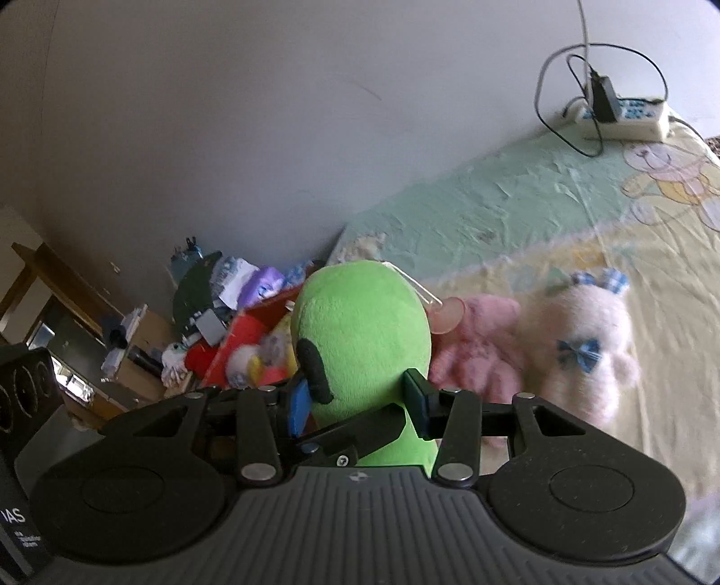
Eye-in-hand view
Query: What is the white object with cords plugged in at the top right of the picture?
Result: A power strip
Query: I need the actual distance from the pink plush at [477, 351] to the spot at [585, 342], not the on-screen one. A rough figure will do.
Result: Roughly 10cm.
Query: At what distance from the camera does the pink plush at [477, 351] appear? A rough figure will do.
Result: Roughly 29cm.
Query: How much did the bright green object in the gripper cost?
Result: I can't tell its price from the photo.
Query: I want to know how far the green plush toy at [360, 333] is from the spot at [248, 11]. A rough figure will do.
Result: Roughly 68cm.
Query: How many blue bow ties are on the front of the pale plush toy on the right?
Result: One
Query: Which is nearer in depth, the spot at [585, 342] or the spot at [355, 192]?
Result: The spot at [585, 342].
